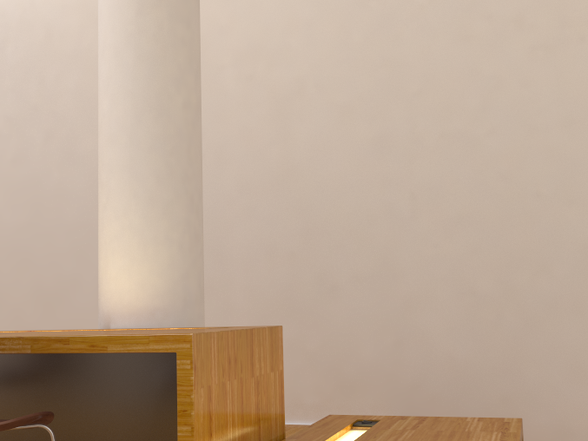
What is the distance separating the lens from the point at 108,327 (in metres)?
2.97

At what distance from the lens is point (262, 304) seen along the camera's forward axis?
182 inches

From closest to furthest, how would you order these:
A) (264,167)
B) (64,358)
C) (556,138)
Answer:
(64,358) → (556,138) → (264,167)

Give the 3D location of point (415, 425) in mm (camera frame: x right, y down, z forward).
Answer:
(444, 751, 2819)

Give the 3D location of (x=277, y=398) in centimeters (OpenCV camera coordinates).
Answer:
(-6, 61, 262)

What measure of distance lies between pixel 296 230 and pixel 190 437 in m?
2.69

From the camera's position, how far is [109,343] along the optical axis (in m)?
2.07

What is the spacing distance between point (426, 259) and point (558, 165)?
873 millimetres

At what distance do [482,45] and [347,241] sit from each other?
4.42 ft

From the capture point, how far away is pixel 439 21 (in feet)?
14.7

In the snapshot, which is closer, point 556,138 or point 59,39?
point 556,138

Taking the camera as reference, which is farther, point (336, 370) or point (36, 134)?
point (36, 134)

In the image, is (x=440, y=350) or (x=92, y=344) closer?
(x=92, y=344)

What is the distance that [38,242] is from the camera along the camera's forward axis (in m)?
5.12

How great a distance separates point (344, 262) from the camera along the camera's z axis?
450 centimetres

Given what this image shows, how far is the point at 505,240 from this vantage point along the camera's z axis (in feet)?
13.9

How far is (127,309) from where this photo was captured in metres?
2.93

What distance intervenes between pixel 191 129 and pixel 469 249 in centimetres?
190

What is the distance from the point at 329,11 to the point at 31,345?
316 cm

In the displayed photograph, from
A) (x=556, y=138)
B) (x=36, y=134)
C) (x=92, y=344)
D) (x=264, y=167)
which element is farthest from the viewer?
(x=36, y=134)

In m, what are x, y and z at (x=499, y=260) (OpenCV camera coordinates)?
(1.13, 0.22, 4.24)

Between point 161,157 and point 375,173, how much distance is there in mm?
1785

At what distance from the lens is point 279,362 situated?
2658 mm
